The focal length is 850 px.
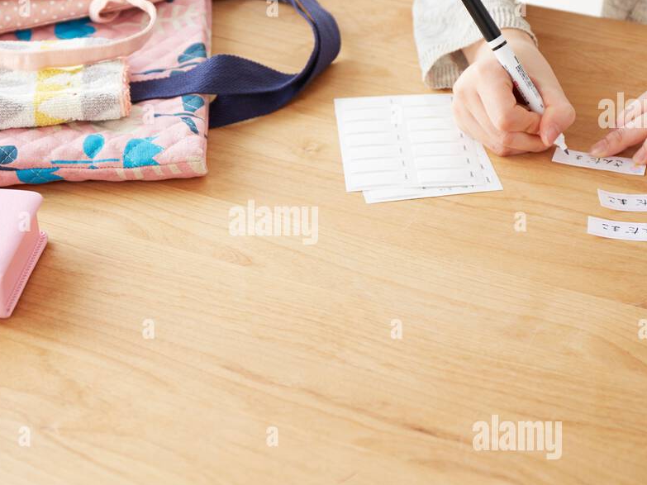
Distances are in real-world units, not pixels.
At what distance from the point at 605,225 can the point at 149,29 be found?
20.1 inches

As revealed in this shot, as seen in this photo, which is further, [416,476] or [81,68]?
[81,68]

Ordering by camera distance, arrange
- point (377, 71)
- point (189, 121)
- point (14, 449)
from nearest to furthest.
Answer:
point (14, 449) → point (189, 121) → point (377, 71)

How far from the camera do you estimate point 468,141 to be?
35.6 inches

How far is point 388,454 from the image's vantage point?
61 cm

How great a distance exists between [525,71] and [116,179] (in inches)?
17.6

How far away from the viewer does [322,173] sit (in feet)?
2.79

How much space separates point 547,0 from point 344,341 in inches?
81.6

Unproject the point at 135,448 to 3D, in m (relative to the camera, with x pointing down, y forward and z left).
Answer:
(0.15, 0.60, 0.14)

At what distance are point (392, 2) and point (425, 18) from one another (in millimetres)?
116

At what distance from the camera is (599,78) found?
100 centimetres

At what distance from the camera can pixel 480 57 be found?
3.04 ft

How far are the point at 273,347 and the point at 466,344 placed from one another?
156 mm

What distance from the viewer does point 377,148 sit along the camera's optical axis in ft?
2.90

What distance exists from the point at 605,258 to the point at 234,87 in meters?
0.41

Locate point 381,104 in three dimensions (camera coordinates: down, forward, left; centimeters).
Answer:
(-15, 95, -6)

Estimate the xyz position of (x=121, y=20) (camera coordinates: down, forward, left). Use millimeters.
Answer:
(-263, 997, 240)

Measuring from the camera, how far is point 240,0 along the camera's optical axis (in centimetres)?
114

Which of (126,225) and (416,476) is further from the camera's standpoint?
(126,225)

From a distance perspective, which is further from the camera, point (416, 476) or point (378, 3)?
point (378, 3)

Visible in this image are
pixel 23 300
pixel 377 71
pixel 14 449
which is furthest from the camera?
pixel 377 71

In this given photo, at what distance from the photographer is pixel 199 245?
76 centimetres

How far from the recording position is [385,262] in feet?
2.49
